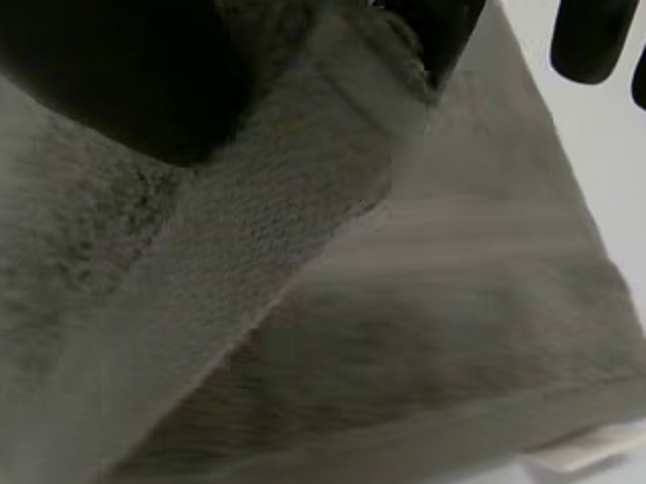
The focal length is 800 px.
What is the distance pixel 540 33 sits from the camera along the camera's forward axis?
43.5 centimetres

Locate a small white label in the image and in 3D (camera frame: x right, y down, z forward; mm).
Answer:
(586,450), at (102, 81, 299)

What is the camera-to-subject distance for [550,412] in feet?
0.989

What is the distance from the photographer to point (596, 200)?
0.389 meters

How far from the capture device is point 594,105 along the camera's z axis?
0.431 metres

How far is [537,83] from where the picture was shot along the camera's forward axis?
0.413 m

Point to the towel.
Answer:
[301, 319]

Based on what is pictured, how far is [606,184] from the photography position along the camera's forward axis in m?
0.400

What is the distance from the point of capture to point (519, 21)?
432 millimetres
